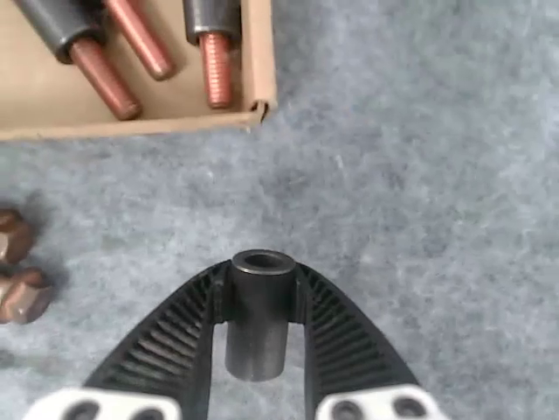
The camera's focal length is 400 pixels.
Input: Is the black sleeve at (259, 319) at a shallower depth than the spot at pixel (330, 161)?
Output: yep
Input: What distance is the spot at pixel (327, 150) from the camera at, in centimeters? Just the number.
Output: 14.7
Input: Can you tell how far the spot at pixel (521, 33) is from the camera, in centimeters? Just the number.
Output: 14.7
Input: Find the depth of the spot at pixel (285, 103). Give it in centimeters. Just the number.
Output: 14.5
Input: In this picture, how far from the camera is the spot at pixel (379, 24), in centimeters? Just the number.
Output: 14.4
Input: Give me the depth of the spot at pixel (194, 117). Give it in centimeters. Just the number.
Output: 14.2
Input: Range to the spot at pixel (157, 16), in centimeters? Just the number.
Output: 14.0
